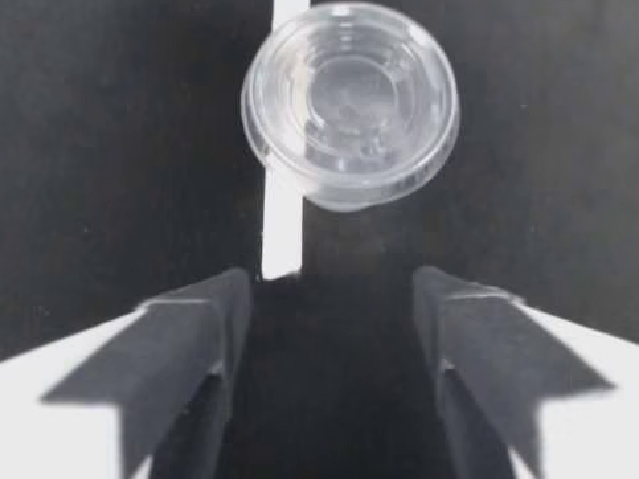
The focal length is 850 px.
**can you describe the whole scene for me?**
a clear, round plastic container sits on a dark surface, partly over a white strip. two dark gripper fingers with white parts reach in from the bottom corners. nothing is held between them.

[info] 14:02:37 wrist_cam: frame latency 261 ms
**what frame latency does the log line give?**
261 ms

**Next, the distance between the cup at pixel x=351, y=105 and the spot at pixel x=449, y=27. Tell me briefly.**
5.1cm

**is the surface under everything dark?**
yes, it's dark

**Where along the depth axis is the spot at pixel x=449, y=27, counting from the camera? Tell me briefly.**
The spot at pixel x=449, y=27 sits about 21.6cm away.

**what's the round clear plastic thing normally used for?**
holding small amounts of food or sauce

